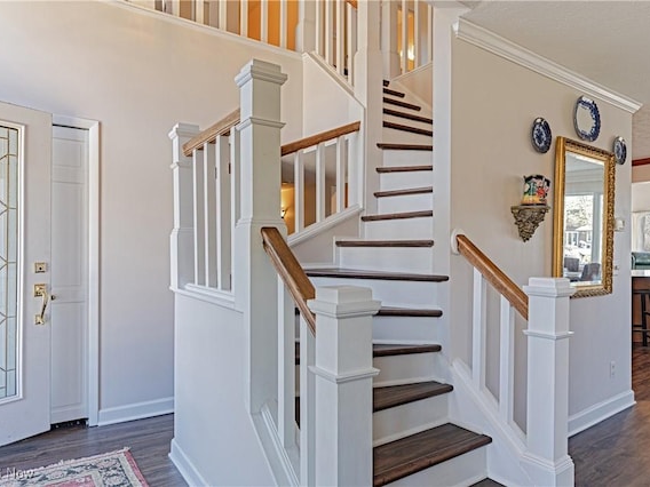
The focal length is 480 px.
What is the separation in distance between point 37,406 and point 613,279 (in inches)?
161

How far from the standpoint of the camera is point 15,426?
9.84 ft

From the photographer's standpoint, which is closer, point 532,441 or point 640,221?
point 532,441

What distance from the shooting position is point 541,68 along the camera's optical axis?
2912 mm

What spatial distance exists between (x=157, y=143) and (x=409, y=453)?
276cm

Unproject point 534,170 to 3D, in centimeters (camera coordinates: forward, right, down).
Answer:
(293, 130, -45)

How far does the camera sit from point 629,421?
129 inches

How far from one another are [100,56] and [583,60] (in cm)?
315

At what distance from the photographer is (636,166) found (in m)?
6.73

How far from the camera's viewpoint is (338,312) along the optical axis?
131 cm

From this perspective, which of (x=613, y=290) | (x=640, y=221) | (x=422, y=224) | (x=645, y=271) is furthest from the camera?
(x=640, y=221)

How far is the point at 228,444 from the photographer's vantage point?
2.10 meters

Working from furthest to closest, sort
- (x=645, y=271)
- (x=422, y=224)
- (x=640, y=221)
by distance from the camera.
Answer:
(x=640, y=221)
(x=645, y=271)
(x=422, y=224)

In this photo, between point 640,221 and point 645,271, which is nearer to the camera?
point 645,271

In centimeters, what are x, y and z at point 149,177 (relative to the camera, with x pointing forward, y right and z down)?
(354, -128, -48)

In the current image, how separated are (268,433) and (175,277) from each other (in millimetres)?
1199

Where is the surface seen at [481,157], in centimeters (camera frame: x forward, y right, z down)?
(260, 85, -47)

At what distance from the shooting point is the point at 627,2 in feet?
7.28

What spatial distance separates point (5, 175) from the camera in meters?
3.07

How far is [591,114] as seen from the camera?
332 cm

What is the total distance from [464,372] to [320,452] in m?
1.21

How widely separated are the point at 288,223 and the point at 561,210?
11.2 feet
